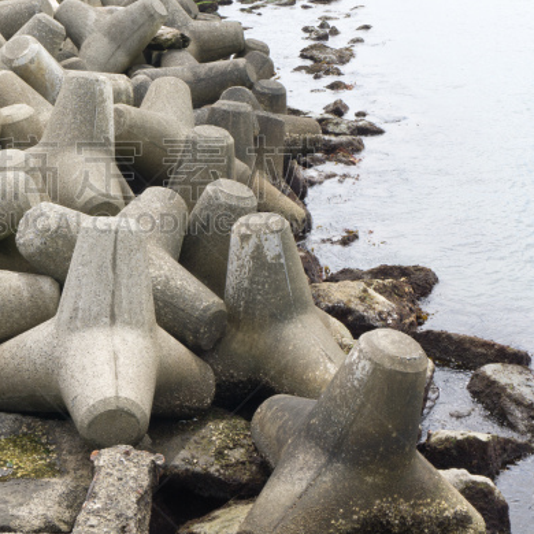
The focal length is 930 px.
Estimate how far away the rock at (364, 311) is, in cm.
342.6
